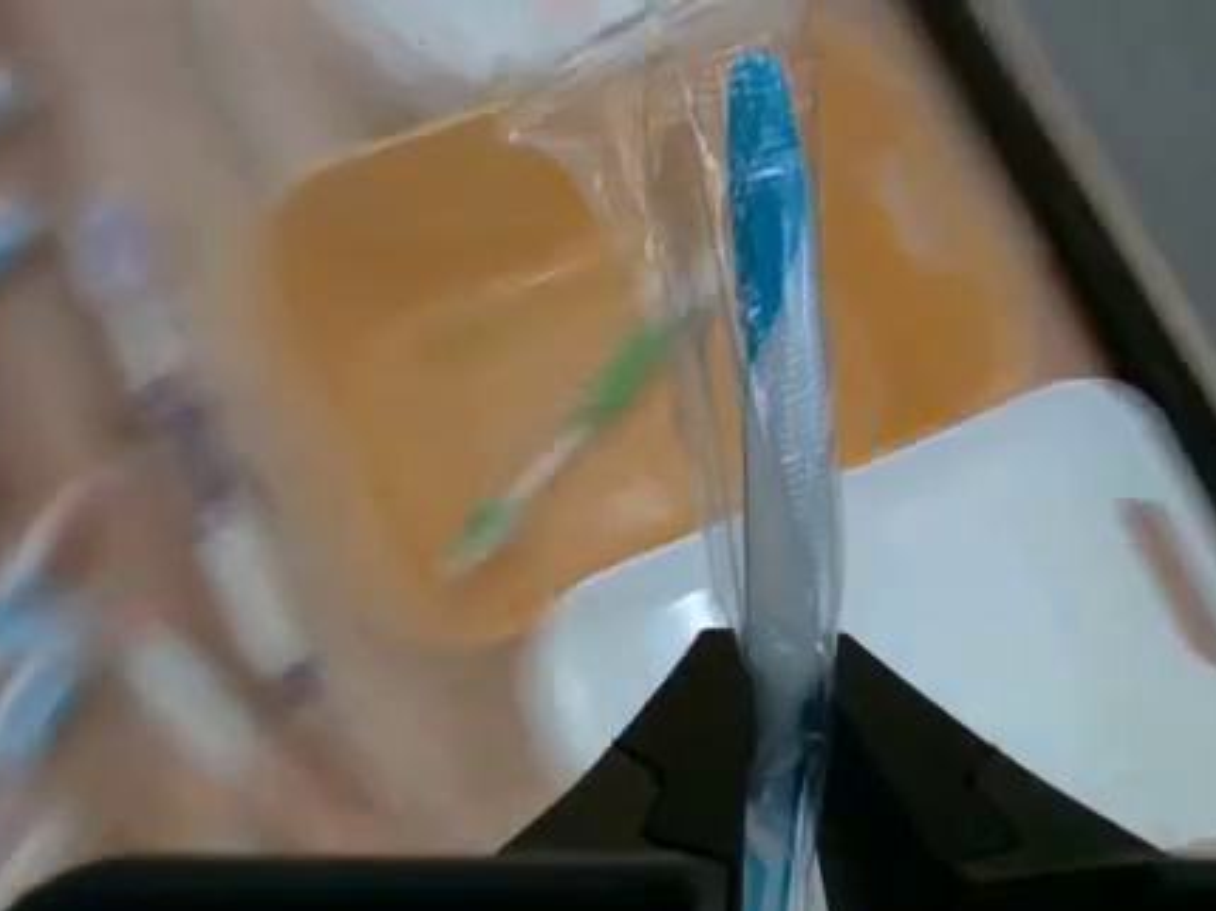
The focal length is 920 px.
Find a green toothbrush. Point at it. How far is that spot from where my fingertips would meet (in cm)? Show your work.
Where the fingertips would meet: at (779, 671), depth ≈ 10.9 cm
Green toothbrush: at (629, 369), depth ≈ 33.0 cm
Forward = object depth - fingertip depth = 33.0 - 10.9 = 22.1 cm
Right of the fingertips ≈ -3.2 cm
Down from the fingertips ≈ -7.1 cm
Straight-line distance = sqrt(forward^2 + right^2 + down^2) = sqrt(22.1^2 + (-3.2)^2 + (-7.1)^2) = 23.4 cm
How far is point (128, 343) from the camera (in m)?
0.313
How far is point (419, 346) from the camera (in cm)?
32.5
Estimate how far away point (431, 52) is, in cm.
35.5
